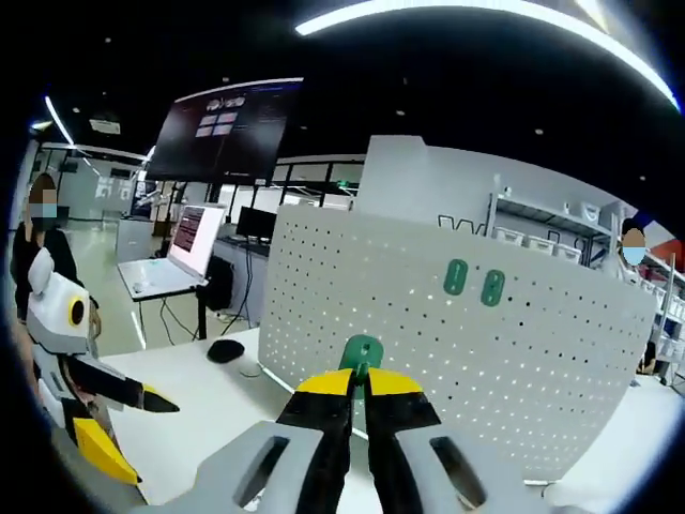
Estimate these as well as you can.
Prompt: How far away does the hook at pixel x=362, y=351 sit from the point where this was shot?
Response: 13.2 centimetres

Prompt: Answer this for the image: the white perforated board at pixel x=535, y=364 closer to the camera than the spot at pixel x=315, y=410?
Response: nope

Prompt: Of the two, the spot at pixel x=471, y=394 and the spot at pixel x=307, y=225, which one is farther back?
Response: the spot at pixel x=307, y=225

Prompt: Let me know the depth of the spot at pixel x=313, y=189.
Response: 417.4 centimetres

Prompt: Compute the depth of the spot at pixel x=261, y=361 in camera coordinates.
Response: 45.4 centimetres

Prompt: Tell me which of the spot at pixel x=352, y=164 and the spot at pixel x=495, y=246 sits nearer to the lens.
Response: the spot at pixel x=495, y=246

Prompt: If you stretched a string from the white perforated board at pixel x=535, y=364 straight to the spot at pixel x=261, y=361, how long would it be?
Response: 52.4 centimetres

